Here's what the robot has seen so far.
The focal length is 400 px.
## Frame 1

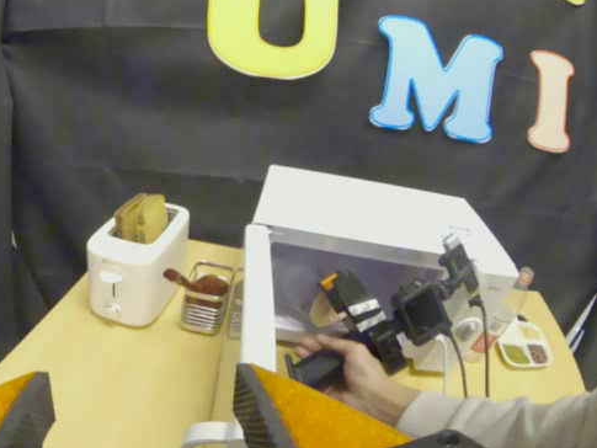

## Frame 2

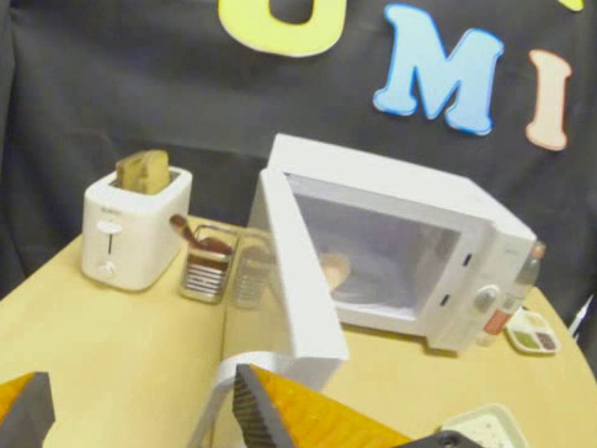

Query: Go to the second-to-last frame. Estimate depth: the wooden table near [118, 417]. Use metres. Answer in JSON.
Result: {"value_m": 0.458}
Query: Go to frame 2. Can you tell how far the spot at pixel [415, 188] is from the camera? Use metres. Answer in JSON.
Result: {"value_m": 0.603}
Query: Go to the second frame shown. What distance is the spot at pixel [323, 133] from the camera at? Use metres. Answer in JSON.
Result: {"value_m": 0.939}
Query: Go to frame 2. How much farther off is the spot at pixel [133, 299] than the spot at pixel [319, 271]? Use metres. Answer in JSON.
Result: {"value_m": 0.243}
